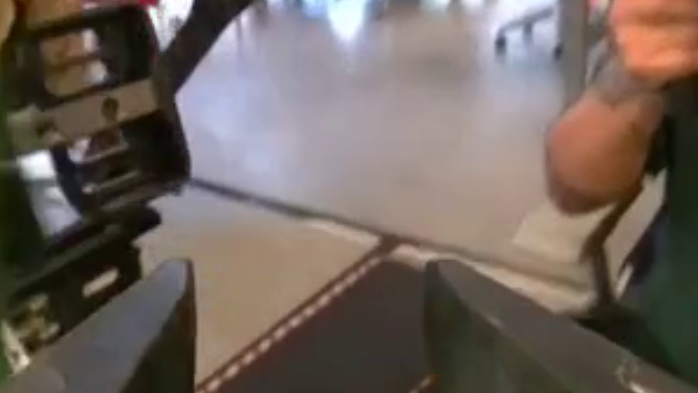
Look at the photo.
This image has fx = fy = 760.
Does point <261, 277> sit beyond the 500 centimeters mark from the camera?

No.

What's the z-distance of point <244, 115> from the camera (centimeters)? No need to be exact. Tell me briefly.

Point <244, 115> sits 378 centimeters from the camera.

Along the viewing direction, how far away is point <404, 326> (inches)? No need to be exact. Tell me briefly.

The distance from the camera to point <404, 326> is 82 inches.

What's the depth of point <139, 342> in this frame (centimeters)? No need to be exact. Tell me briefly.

Measured from the camera, point <139, 342> is 8 centimeters away.

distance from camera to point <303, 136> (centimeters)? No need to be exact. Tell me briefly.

The estimated depth of point <303, 136> from the camera is 347 centimeters.

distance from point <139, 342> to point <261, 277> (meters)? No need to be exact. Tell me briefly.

The straight-line distance between point <139, 342> and point <261, 277> is 2.40 meters.

